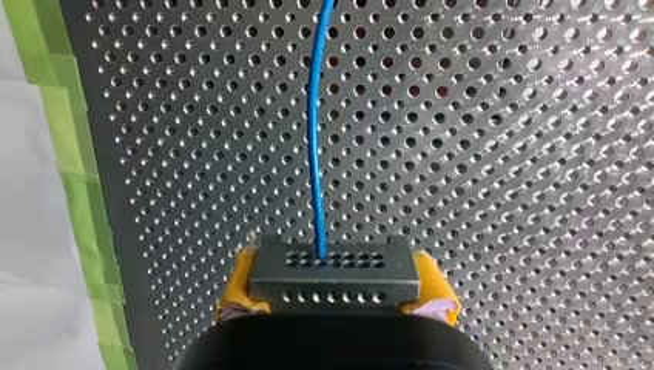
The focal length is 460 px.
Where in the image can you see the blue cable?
(315, 154)

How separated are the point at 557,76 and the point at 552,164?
0.216ft

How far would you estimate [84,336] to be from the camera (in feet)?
1.775

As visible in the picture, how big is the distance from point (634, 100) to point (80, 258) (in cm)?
51.0

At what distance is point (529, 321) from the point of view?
1.368ft

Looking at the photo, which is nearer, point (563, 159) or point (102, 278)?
point (563, 159)

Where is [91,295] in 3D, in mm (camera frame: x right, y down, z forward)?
(-256, 105, 504)

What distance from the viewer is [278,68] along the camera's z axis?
1.154ft

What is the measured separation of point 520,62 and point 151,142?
299 millimetres

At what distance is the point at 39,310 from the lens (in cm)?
54.2

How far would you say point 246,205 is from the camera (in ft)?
1.359

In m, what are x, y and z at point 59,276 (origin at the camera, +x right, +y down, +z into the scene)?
(-0.292, 0.085, 0.505)

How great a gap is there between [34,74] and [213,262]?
8.78 inches

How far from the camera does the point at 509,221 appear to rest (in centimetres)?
37.6

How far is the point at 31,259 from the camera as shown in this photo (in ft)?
1.660

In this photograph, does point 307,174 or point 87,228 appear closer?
point 307,174

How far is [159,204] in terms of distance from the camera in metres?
0.431

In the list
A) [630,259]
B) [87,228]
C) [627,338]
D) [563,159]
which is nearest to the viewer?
[563,159]
